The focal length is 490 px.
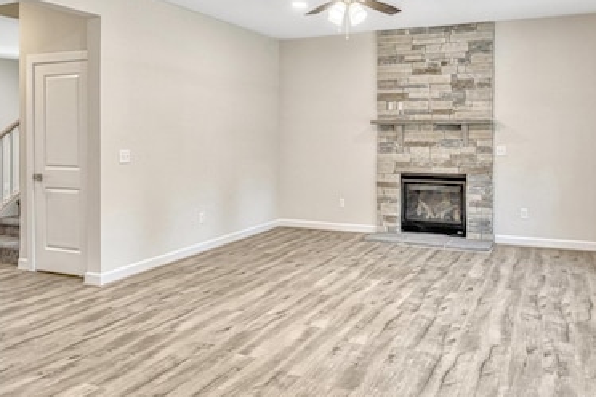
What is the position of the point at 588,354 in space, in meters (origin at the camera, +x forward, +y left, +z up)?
(2.97, -1.81, -0.97)

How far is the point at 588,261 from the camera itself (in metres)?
5.10

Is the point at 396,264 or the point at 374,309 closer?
the point at 374,309

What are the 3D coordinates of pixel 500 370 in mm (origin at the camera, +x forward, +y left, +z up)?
(2849, -1182, -993)

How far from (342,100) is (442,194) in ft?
6.37

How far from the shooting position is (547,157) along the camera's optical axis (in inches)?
224

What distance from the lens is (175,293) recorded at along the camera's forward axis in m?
4.52

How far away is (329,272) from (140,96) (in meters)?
2.58

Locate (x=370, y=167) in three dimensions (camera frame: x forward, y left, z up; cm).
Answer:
(681, -104, 45)

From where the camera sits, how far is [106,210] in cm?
484

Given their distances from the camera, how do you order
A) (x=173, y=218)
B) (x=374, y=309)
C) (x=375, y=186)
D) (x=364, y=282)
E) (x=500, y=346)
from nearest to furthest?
(x=500, y=346) → (x=374, y=309) → (x=364, y=282) → (x=173, y=218) → (x=375, y=186)

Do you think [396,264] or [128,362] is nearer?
[128,362]

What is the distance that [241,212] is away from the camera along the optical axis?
668cm

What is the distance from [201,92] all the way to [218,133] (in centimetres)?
58

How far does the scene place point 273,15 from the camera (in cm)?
566

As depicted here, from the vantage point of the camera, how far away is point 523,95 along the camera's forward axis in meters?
5.74

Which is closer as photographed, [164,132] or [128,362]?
[128,362]

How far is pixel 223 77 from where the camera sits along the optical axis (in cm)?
617

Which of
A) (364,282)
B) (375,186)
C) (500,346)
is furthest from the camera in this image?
(375,186)

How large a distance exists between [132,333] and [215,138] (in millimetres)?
2970

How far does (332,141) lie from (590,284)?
3.83 metres

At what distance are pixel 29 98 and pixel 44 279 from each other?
1.81 meters

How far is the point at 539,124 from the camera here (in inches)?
224
